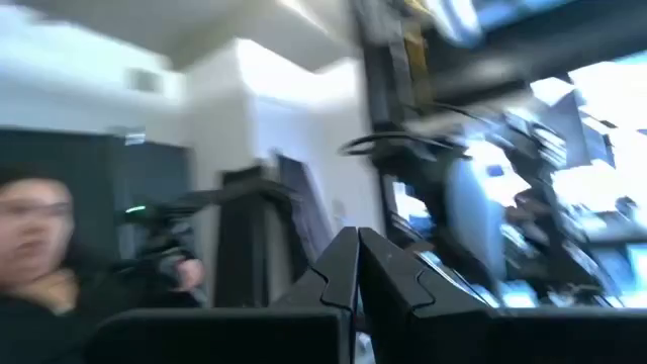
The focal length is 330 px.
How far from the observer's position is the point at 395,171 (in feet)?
1.337

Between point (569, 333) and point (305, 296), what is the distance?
0.134ft

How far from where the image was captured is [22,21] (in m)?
2.281

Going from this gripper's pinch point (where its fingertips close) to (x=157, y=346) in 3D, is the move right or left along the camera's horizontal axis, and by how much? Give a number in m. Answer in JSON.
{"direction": "left", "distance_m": 0.029}

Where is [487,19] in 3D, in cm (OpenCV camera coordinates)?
(165.3, -170.8, 341.9)

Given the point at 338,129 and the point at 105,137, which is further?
the point at 338,129

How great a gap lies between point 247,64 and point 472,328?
12.072ft

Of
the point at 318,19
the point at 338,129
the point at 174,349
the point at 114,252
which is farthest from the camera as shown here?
the point at 338,129

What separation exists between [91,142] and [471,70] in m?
3.504

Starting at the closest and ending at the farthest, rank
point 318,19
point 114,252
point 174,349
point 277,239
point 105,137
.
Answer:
point 174,349 → point 114,252 → point 105,137 → point 318,19 → point 277,239

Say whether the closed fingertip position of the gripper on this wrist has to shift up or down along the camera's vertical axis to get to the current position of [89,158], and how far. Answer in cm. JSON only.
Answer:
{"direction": "up", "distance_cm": 17.2}

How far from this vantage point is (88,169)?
6.665ft

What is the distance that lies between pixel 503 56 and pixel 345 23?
168.4 centimetres

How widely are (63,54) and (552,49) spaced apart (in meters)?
4.293

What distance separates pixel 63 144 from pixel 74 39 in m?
1.099

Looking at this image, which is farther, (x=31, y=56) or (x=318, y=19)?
(x=318, y=19)

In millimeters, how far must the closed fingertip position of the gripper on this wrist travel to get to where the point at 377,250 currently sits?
24

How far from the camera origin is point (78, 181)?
196.2cm

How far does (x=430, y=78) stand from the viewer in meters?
3.658

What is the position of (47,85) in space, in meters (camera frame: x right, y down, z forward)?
(-1.999, -0.685, 2.294)

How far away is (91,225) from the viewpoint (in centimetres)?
191.0

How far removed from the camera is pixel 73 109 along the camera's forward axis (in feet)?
7.859

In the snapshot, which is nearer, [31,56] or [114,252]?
[114,252]

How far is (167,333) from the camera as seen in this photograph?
0.035 meters

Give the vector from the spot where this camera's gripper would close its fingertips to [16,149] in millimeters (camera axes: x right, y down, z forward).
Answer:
(-1776, -206, 1723)

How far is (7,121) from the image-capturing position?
2044 millimetres

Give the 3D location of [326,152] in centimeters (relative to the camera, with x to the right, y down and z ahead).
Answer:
(-5.0, -37.0, 401.6)
